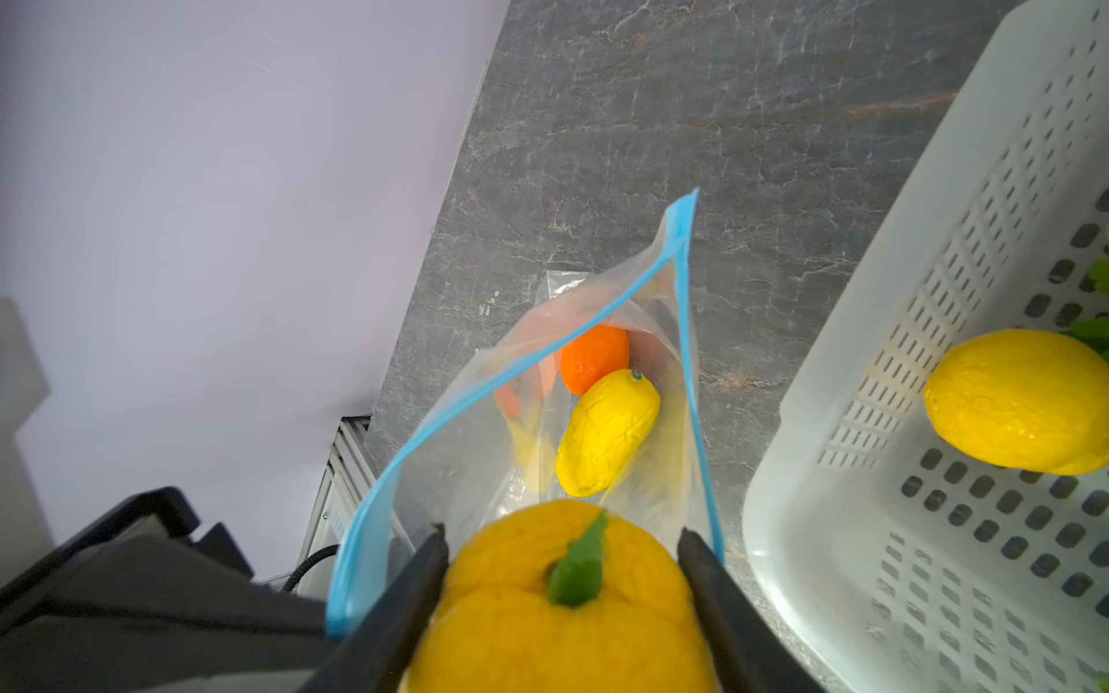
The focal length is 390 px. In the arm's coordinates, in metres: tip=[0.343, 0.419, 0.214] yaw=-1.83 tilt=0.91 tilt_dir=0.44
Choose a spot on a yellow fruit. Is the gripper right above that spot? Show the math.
Yellow fruit: pixel (1018, 388)
Going straight down, the gripper lands at: (556, 556)
Error right in the image ≈ 0.104 m
Error up in the image ≈ 0.039 m
Image right, in the arm's axes = (cos(yaw), sin(yaw)) = (cos(-1.83), sin(-1.83)) = (-0.256, -0.967)
Image up, in the arm's axes = (-sin(yaw), cos(yaw)) = (0.967, -0.256)
Move = error right × image right + error up × image up = 0.104 × (-0.256, -0.967) + 0.039 × (0.967, -0.256) = (0.011, -0.111) m
Target = tip + move = (0.343, 0.419) + (0.011, -0.111) = (0.354, 0.308) m
Distance to move = √(0.011² + (-0.111)²) = 0.112 m
Lined up (within 0.02 m)? 0.112 ≥ 0.02, so no
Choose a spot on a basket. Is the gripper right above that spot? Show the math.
Basket: pixel (930, 561)
Going straight down, the gripper lands at: (556, 556)
Error right in the image ≈ 0.074 m
Error up in the image ≈ -0.032 m
Image right, in the arm's axes = (cos(yaw), sin(yaw)) = (cos(-1.83), sin(-1.83)) = (-0.256, -0.967)
Image up, in the arm's axes = (-sin(yaw), cos(yaw)) = (0.967, -0.256)
Move = error right × image right + error up × image up = 0.074 × (-0.256, -0.967) + (-0.032) × (0.967, -0.256) = (-0.050, -0.063) m
Target = tip + move = (0.343, 0.419) + (-0.050, -0.063) = (0.293, 0.356) m
Distance to move = √((-0.050)² + (-0.063)²) = 0.080 m
Lined up (within 0.02 m)? 0.080 ≥ 0.02, so no
